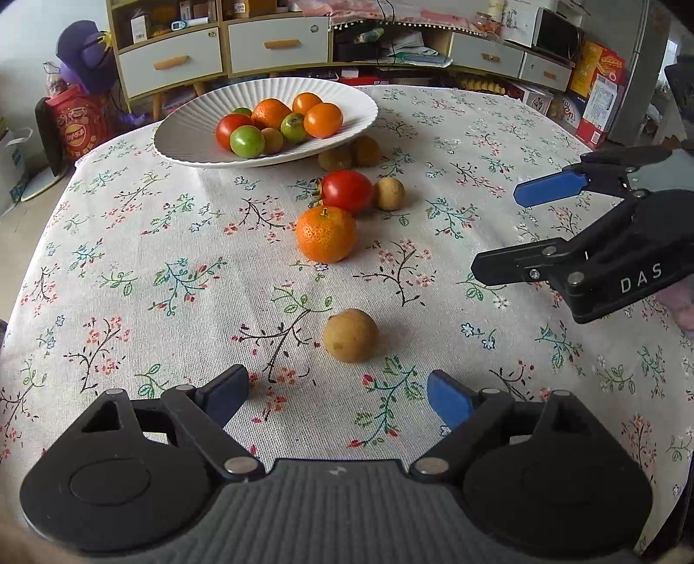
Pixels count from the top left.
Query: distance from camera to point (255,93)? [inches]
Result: Estimated at 12.1 inches.
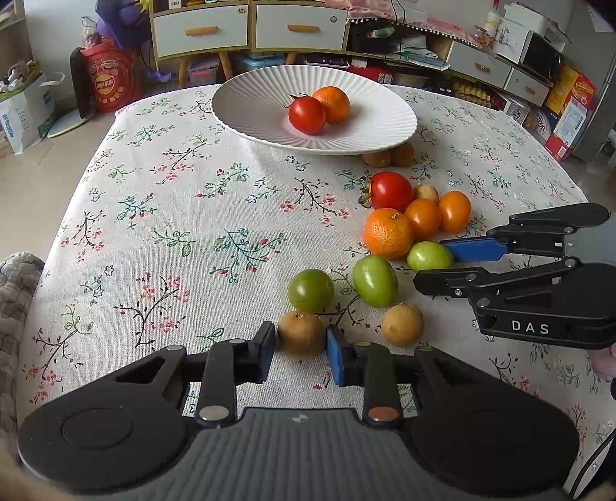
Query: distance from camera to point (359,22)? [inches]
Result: Estimated at 32.6 inches.
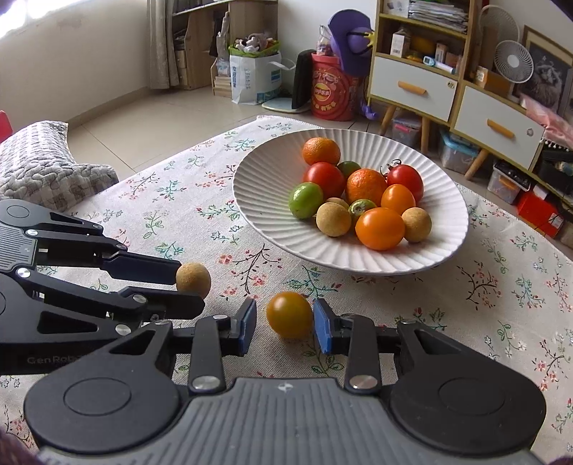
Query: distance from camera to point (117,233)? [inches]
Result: Estimated at 9.2 inches.
